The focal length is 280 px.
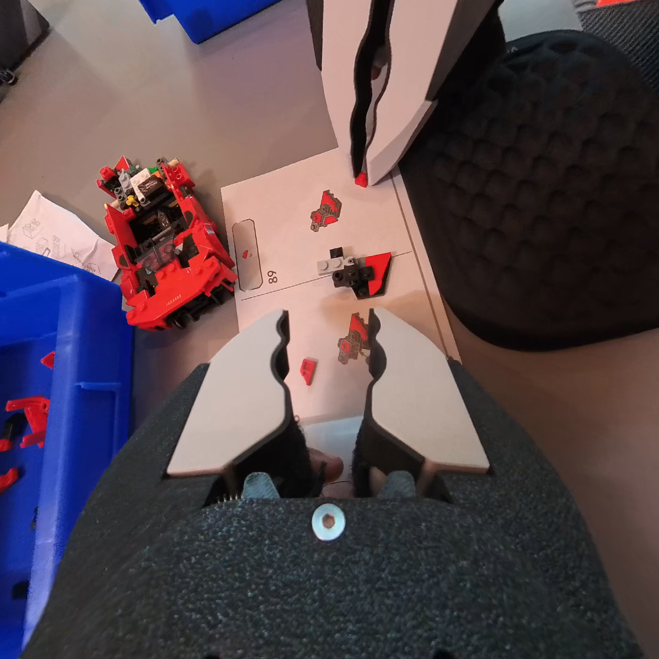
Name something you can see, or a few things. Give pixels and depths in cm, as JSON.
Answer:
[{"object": "red wedge", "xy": [308, 371], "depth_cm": 16.3}]

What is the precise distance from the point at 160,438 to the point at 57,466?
0.11 metres

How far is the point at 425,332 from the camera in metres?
0.16

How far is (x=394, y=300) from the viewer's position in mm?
164

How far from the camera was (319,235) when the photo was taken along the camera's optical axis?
184mm

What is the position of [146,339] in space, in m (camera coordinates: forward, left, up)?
(0.198, 0.131, -0.007)

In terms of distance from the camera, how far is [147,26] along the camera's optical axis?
0.28 m

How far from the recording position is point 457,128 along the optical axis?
0.16m

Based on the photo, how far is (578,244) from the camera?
13.3 centimetres

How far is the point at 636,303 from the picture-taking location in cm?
12.4

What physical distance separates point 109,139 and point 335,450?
33.0 centimetres

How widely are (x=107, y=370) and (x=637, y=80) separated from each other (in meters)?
0.32

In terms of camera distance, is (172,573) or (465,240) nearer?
(172,573)

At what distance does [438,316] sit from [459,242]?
4.1 centimetres

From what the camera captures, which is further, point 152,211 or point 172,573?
point 152,211

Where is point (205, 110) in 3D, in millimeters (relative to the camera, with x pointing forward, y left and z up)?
(234, 105, 186)

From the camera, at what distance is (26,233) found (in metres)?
0.24

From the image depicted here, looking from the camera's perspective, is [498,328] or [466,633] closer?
[466,633]
